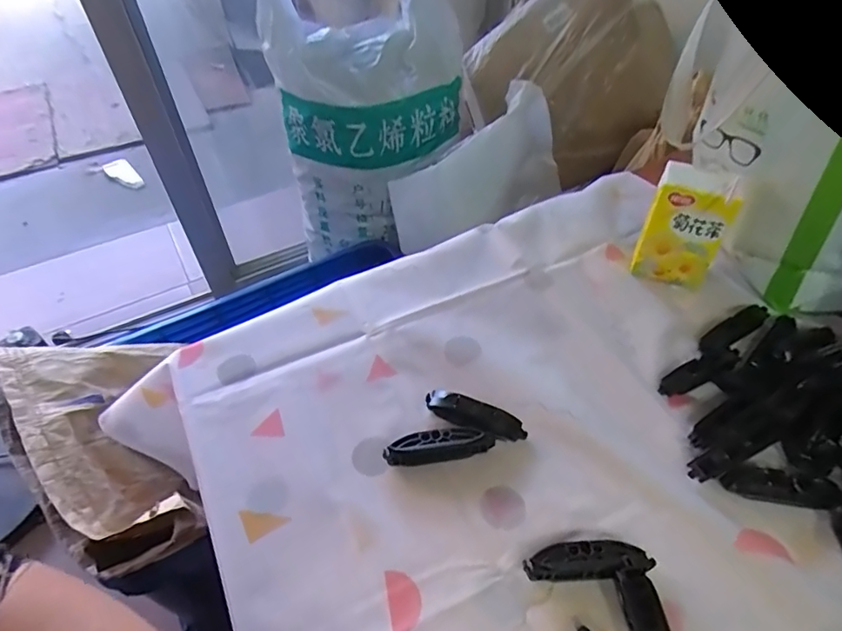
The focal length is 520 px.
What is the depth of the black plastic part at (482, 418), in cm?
41.3
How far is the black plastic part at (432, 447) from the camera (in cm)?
39.9
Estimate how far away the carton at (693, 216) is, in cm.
49.1
